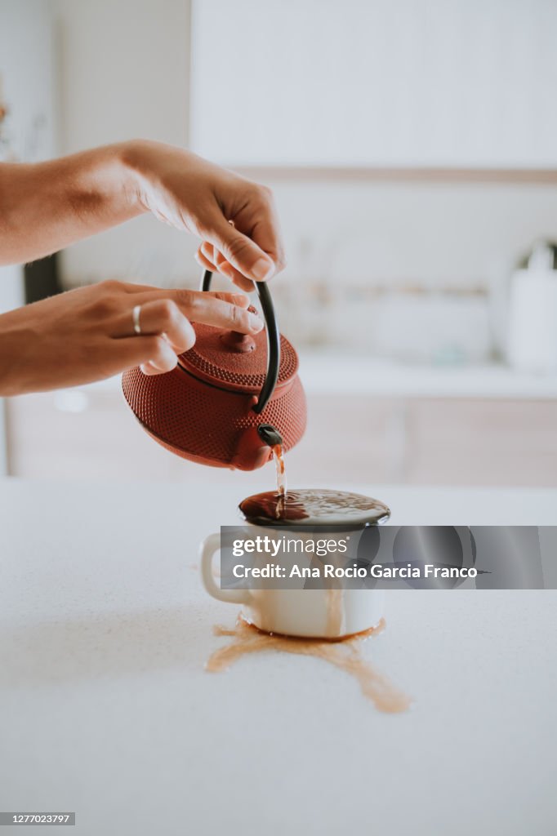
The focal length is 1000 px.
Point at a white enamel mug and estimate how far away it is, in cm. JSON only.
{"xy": [296, 602], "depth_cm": 64.9}
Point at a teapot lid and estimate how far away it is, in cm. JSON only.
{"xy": [235, 359], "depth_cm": 67.1}
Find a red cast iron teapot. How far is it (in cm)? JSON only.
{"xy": [224, 395], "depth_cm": 64.9}
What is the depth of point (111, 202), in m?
0.871
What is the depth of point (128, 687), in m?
0.608
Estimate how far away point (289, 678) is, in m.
0.618
